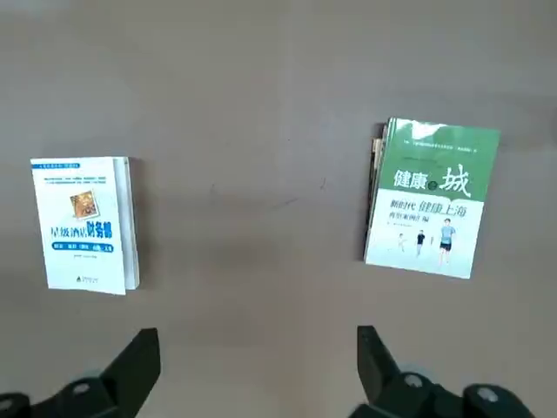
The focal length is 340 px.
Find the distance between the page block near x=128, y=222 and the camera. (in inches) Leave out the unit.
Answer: 23.7
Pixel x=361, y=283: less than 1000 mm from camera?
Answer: Yep.
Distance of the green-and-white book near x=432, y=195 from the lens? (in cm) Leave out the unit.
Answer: 53.7
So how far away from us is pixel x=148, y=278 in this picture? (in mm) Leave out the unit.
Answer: 626
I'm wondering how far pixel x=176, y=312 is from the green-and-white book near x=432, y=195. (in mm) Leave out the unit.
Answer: 498
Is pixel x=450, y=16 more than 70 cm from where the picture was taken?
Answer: Nope.
